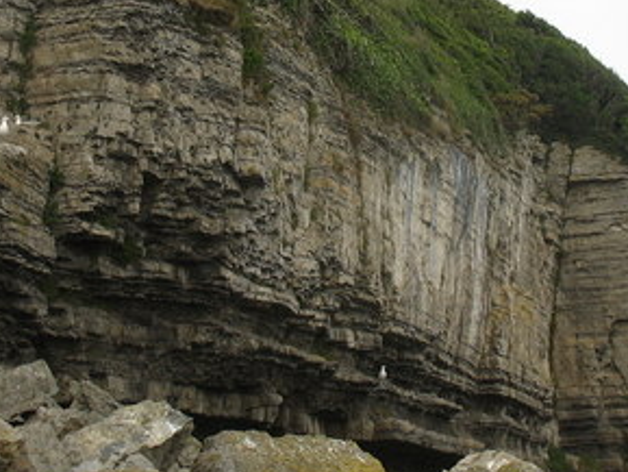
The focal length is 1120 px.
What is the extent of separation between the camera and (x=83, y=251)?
57.8 feet

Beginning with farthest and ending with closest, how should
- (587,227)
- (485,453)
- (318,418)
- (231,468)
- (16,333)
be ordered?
(587,227)
(318,418)
(16,333)
(231,468)
(485,453)

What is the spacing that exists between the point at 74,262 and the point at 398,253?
9783 millimetres

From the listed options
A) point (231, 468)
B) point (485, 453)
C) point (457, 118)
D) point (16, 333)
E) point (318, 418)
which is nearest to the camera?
point (485, 453)

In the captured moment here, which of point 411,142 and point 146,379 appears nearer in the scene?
point 146,379

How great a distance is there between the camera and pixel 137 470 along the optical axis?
10.1 meters

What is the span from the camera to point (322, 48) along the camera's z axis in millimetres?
25364

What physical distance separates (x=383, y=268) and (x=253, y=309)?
528 cm

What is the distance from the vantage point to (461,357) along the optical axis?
2848 centimetres

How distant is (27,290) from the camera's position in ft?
54.4

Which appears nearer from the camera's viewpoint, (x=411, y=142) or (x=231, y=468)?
(x=231, y=468)

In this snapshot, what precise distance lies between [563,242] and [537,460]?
7.86 metres

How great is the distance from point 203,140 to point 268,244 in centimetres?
242

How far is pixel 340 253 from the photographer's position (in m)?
22.6

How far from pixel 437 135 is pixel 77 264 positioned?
13739 millimetres

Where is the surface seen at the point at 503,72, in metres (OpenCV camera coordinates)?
(6.94, -5.97, 40.59)

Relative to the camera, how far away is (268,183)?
2017cm

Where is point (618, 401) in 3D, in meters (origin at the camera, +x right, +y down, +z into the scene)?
(9.86, 5.32, 36.51)

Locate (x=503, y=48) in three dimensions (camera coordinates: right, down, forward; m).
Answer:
(7.31, -7.21, 42.66)

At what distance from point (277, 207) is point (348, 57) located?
6849 millimetres

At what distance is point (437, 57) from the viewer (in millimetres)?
35421

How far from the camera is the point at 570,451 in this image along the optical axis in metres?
36.6

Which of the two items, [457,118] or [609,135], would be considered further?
[609,135]
